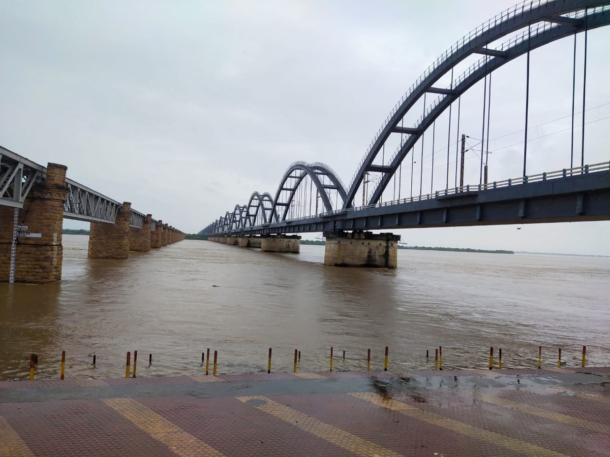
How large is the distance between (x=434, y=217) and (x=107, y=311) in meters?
29.0

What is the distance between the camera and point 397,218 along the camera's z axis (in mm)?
46188

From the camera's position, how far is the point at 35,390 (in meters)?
8.29

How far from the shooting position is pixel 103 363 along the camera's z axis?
10914 mm

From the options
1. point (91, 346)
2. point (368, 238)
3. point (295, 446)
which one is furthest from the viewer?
point (368, 238)

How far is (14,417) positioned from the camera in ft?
22.9

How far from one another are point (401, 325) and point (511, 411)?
11.2 meters

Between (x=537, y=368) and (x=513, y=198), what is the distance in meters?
17.0

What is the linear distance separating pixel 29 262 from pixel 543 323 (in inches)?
1180

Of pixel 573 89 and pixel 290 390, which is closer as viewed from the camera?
pixel 290 390

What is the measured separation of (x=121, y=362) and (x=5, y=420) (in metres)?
4.34

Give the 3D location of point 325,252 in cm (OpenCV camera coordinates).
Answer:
(335, 393, 6912)

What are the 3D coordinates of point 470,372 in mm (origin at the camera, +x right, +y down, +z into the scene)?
(4429, 3858, 11367)

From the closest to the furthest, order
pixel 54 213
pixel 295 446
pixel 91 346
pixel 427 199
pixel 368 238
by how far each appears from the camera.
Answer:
pixel 295 446
pixel 91 346
pixel 54 213
pixel 427 199
pixel 368 238

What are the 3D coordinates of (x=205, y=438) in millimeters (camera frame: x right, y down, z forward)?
(-1566, 3303, 6656)

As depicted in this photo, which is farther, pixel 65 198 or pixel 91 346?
pixel 65 198

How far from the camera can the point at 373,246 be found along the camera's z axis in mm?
66312

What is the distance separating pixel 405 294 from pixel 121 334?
23804 millimetres

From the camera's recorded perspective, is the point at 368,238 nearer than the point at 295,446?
No

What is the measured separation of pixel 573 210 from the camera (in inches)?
928

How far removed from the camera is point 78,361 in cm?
1094

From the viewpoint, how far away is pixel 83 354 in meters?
11.7

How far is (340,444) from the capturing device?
6703 mm
